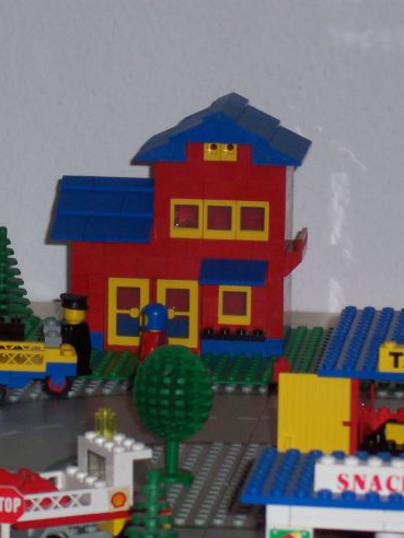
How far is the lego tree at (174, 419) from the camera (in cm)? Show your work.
Endpoints: (196, 354), (165, 481)
Actual size: about 5.5 cm
Size in the image = sqrt((196 - 165)^2 + (481 - 354)^2) = 131 px
Focal length: about 3630 px
Distance from the camera = focal length * actual size / size in the image = 3630 * 5.5 / 131 = 152.4 cm
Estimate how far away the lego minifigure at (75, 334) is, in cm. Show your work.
Endpoints: (72, 293), (79, 376)
Actual size: about 4.0 cm
Size in the image = sqrt((79 - 72)^2 + (376 - 293)^2) = 83 px
Distance from the camera = focal length * actual size / size in the image = 3630 * 4.0 / 83 = 174.9 cm
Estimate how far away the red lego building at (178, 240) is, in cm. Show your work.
Endpoints: (46, 232), (308, 232)
Actual size: about 13.0 cm
Size in the image = 308 - 46 = 262 px
Distance from the camera = focal length * actual size / size in the image = 3630 * 13.0 / 262 = 180.1 cm
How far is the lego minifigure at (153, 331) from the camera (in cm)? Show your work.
Endpoints: (149, 302), (145, 358)
Actual size: about 2.6 cm
Size in the image = sqrt((149 - 145)^2 + (358 - 302)^2) = 56 px
Distance from the camera = focal length * actual size / size in the image = 3630 * 2.6 / 56 = 168.5 cm
